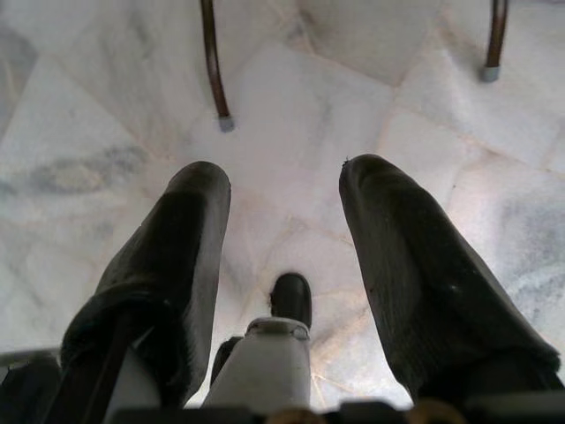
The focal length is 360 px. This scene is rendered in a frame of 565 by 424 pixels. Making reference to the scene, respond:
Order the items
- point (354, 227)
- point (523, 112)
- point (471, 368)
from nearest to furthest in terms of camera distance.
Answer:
point (471, 368) < point (354, 227) < point (523, 112)

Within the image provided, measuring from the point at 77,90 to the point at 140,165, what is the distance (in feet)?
0.707

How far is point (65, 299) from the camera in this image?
2.256 ft

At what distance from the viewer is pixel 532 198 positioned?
1.871 ft

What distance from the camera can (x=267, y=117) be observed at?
64.0cm

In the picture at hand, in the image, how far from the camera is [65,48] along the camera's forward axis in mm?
732

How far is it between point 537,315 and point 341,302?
31.5 cm

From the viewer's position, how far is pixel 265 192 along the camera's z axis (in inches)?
25.15

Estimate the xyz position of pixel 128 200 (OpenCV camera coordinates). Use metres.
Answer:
(-0.292, -0.014, 0.674)

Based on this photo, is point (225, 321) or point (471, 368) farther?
point (225, 321)

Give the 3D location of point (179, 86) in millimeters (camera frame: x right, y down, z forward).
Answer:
(-192, -231, 666)

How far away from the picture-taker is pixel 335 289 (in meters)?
0.615

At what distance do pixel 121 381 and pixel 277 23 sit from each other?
68.9 centimetres

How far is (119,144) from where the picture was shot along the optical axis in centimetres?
68.1

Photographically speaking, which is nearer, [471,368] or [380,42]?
[471,368]

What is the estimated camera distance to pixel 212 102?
65.5cm

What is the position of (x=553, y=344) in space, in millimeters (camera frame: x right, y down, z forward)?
(441, 221, 566)

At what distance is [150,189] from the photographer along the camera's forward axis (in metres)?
0.668

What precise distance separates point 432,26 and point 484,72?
4.67 inches

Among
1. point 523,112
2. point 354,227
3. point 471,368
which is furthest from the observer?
point 523,112

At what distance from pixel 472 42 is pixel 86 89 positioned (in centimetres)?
72.2

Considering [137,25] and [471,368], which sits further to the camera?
[137,25]

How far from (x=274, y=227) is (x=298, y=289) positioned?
117mm
